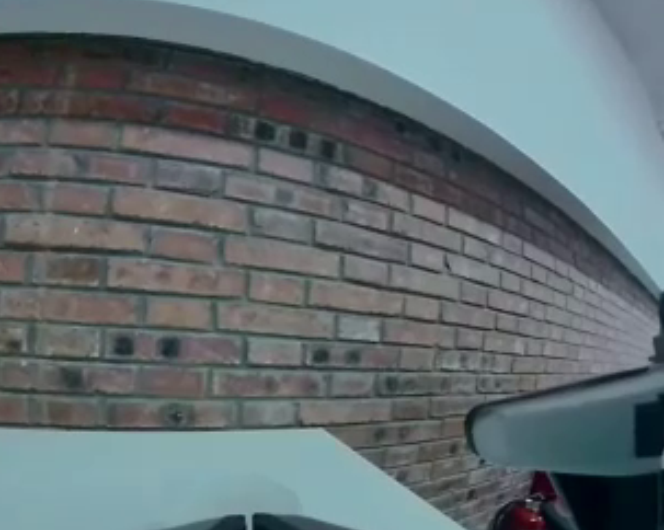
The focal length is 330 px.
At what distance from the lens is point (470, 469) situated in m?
0.871

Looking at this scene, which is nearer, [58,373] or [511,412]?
[511,412]

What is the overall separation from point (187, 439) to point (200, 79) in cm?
63.7

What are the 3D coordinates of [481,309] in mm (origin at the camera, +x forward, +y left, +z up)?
(907, -404, -105)

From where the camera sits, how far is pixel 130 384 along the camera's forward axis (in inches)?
17.16

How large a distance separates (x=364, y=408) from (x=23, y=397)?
2.156ft

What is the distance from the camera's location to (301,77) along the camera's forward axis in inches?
26.58

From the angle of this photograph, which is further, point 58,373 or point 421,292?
point 421,292

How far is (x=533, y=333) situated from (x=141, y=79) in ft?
4.077

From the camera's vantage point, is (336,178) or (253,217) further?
(336,178)

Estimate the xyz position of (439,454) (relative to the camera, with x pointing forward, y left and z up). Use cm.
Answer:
(79.6, -30.9, -47.6)

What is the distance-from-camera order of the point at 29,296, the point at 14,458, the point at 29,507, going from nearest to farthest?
the point at 29,507
the point at 14,458
the point at 29,296

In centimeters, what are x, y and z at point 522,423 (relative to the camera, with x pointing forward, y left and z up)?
(11.3, -7.5, -5.4)

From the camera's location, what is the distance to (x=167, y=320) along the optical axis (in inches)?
19.06

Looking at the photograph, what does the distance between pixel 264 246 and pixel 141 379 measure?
12.42 inches

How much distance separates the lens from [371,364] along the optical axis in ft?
2.269

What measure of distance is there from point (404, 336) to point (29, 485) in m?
0.734

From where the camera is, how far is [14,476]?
0.703ft

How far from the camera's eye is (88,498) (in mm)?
229

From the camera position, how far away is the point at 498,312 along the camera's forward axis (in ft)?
3.130

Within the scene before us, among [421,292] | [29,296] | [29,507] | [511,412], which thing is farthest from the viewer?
[421,292]

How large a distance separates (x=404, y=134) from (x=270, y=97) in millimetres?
324

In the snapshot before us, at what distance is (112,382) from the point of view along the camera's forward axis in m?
0.421
